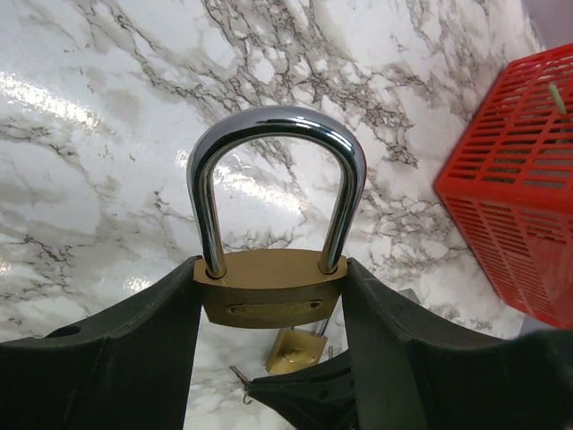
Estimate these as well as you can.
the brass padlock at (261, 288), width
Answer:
4.6 centimeters
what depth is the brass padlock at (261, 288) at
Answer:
12.6 centimeters
